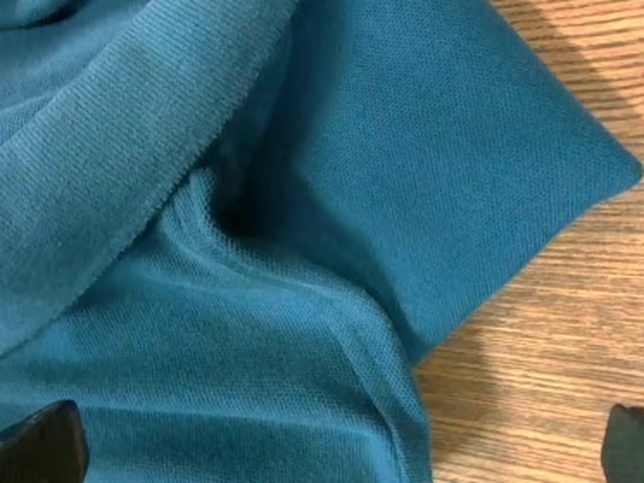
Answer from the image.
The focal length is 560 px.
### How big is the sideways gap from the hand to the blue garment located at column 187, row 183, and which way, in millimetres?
53 millimetres to the left

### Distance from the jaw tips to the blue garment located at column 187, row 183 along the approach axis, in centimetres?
9.0 centimetres

